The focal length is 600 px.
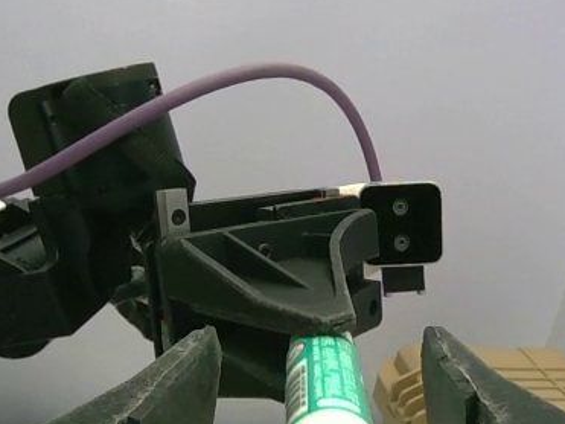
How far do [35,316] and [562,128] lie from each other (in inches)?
25.98

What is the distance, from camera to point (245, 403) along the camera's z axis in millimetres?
786

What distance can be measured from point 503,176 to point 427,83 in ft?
0.526

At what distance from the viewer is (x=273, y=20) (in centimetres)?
65.4

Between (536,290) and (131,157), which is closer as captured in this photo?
(131,157)

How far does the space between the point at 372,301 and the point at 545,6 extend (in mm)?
565

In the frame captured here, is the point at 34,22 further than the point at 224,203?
Yes

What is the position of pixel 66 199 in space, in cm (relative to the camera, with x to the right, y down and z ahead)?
(-10.3, -0.6, 29.9)

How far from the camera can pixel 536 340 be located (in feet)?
2.733

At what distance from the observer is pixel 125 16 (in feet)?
2.084

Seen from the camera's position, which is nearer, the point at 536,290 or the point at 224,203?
the point at 224,203

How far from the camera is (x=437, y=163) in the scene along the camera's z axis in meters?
0.728

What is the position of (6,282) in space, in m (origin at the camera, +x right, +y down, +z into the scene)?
(-0.135, 0.035, 0.305)

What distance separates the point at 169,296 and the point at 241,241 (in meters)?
0.034

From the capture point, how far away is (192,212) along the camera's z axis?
24.1 centimetres

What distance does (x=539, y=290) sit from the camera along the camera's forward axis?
80.6 centimetres

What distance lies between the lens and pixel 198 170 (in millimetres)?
693

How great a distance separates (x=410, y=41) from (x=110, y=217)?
0.479 m

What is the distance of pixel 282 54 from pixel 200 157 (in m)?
0.145

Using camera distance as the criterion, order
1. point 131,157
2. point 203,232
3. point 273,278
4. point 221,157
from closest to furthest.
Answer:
1. point 273,278
2. point 203,232
3. point 131,157
4. point 221,157

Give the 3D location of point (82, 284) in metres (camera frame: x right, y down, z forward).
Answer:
(-0.101, 0.037, 0.313)

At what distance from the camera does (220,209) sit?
25.0cm

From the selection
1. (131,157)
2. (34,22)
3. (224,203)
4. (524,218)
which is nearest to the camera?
(224,203)
